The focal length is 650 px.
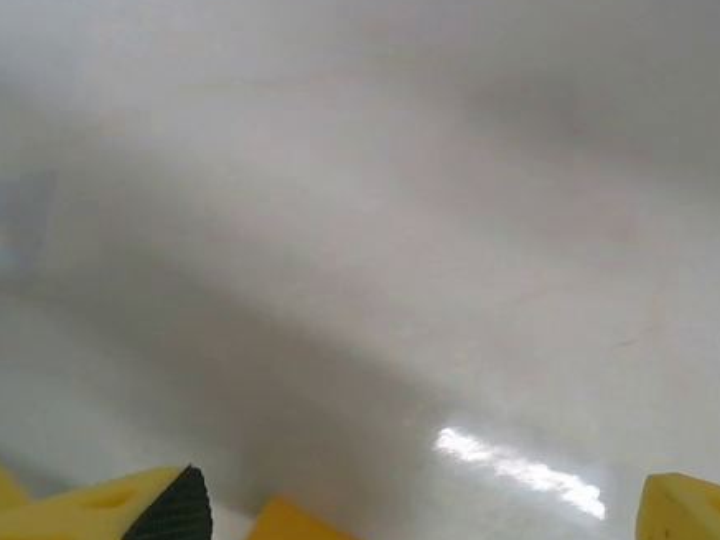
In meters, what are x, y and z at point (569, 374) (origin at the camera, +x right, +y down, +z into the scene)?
(0.055, 0.027, 0.166)

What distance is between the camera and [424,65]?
157mm

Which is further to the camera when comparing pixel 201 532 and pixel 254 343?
pixel 254 343

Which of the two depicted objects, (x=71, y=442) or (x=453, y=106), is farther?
(x=71, y=442)

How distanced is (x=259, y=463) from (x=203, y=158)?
3.51 inches

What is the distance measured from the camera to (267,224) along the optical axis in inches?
6.93

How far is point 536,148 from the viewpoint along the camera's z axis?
0.156 meters

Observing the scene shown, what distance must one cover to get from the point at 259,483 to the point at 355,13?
0.134 m

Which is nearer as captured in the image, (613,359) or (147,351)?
(613,359)

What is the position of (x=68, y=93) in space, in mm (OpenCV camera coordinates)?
(-78, -48, 181)

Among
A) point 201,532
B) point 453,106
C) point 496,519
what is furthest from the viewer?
point 496,519

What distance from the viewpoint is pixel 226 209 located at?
178 mm

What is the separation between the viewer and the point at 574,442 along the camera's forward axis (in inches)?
6.69

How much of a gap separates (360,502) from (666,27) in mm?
150

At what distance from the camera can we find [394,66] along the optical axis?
6.27 inches

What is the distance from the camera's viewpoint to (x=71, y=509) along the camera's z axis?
79mm

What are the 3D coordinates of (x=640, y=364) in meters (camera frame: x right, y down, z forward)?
(0.072, 0.024, 0.161)

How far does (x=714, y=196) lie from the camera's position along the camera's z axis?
0.148 metres

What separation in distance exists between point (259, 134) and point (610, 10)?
91 mm

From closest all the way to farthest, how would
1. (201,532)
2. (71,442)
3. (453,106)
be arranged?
1. (201,532)
2. (453,106)
3. (71,442)

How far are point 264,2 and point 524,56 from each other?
6.6 cm

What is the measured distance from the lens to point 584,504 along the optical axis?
6.82 inches

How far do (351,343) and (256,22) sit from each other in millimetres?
87
